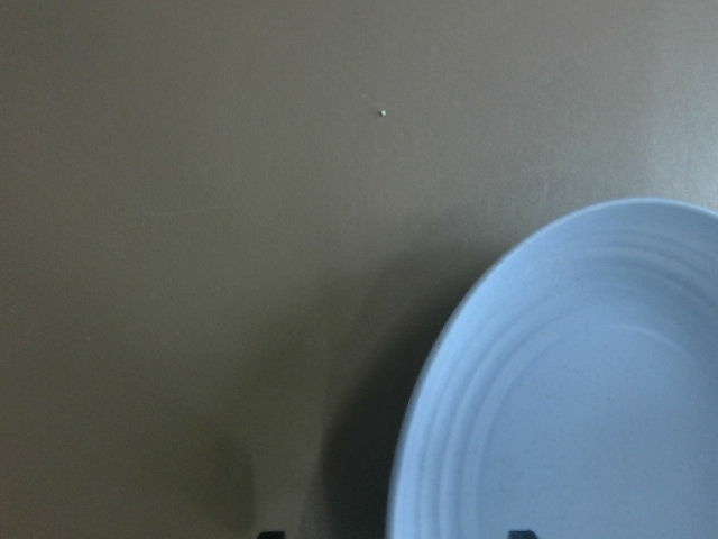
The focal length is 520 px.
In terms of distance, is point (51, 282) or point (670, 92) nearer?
point (51, 282)

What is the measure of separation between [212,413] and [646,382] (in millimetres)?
172

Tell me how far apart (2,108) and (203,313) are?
8.4 cm

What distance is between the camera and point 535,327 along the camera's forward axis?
0.637ft

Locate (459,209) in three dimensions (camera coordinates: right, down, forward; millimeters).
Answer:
(38, -24, 200)

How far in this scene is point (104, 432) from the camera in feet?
0.498

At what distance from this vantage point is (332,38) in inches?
7.55

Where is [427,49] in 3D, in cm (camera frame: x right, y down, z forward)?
(2.7, -8.7, 20.5)

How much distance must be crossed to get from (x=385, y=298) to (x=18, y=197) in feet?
0.388

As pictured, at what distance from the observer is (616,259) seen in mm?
205

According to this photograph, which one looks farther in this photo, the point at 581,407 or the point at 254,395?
the point at 581,407

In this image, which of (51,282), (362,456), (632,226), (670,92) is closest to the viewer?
(51,282)

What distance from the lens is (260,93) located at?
0.591 feet

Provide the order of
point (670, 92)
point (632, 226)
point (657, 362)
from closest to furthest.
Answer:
1. point (632, 226)
2. point (657, 362)
3. point (670, 92)

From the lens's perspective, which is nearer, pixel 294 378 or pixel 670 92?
pixel 294 378

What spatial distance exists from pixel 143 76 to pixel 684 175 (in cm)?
23.3

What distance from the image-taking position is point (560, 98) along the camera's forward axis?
0.224m

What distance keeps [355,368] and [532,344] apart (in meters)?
0.068

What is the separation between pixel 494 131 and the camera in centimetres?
21.0

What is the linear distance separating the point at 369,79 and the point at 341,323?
91 millimetres

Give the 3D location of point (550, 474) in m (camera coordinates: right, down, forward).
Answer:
(0.071, 0.075, 0.194)

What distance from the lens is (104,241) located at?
0.158m

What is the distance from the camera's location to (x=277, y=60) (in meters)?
0.184
